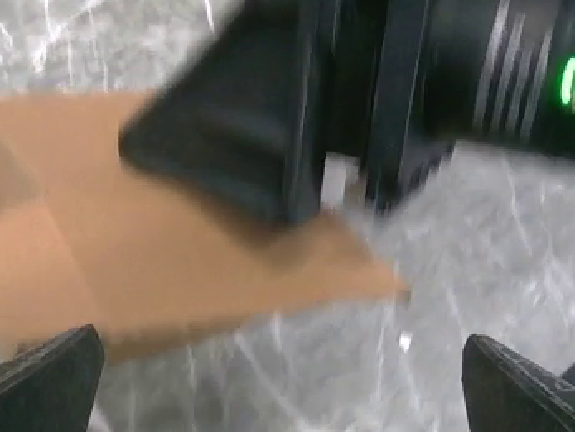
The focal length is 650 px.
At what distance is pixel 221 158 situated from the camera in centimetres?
20.7

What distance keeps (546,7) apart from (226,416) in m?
0.222

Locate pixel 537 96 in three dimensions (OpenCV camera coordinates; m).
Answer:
(0.064, -0.030, 0.166)

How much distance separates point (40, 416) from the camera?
0.116 metres

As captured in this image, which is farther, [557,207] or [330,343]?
[557,207]

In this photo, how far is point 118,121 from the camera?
0.861 feet

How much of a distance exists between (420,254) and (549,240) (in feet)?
0.423

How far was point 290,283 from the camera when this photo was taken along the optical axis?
0.618 feet

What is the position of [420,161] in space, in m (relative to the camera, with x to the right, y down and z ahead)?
(0.039, -0.016, 0.193)

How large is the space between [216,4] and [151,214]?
298 mm

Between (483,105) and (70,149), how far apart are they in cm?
14.2

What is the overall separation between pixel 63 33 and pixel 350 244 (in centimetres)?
25.8

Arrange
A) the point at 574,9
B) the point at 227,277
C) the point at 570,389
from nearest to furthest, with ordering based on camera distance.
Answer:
the point at 570,389 → the point at 574,9 → the point at 227,277

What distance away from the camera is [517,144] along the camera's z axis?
178 millimetres

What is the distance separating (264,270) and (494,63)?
8.4 centimetres

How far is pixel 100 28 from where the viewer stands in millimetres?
400

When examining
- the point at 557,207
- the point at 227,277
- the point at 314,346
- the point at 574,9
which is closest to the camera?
the point at 574,9

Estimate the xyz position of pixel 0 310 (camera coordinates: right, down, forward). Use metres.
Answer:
(-0.071, 0.024, 0.161)

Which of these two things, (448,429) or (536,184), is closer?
(448,429)

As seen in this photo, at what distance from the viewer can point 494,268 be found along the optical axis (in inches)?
17.24

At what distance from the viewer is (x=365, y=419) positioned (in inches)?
13.06

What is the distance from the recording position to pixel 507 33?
16.6 cm

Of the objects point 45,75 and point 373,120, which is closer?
point 373,120
